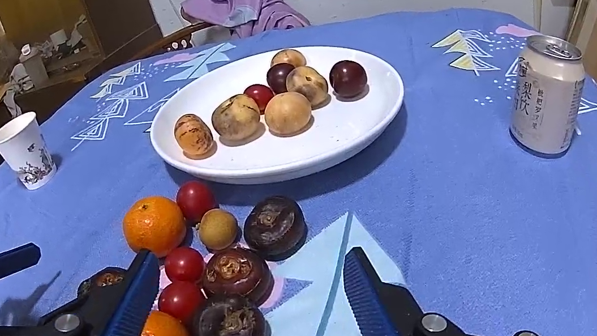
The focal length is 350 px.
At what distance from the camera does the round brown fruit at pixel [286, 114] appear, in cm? 31.5 cm.
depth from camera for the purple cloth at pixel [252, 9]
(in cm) 106.7 cm.
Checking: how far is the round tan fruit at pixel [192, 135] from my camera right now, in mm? 311 mm.
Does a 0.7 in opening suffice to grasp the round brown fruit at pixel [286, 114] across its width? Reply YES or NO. NO.
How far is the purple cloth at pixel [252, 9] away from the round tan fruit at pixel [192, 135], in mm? 898 mm.
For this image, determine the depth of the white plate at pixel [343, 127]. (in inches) 12.4 in.
